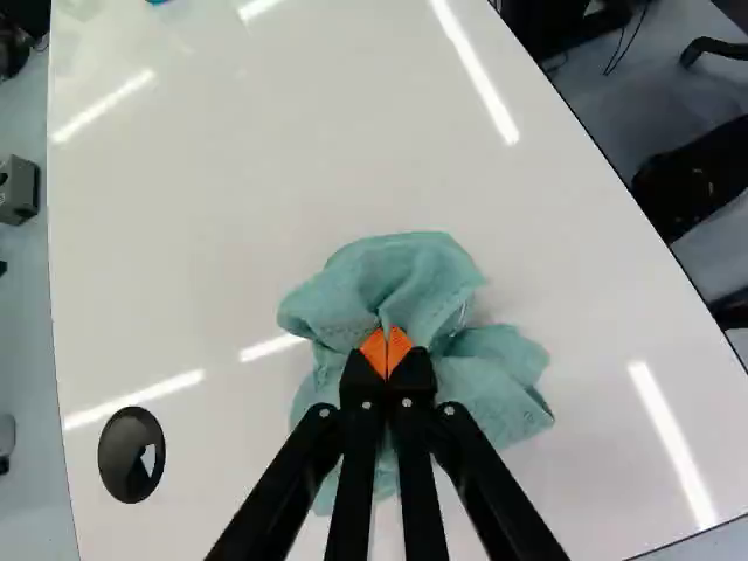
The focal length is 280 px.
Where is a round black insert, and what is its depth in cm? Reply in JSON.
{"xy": [132, 454], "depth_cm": 25.5}
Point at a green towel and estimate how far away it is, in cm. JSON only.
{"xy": [403, 275], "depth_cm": 17.5}
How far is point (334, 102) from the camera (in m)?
0.288
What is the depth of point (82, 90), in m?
0.378
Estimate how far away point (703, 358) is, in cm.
18.6
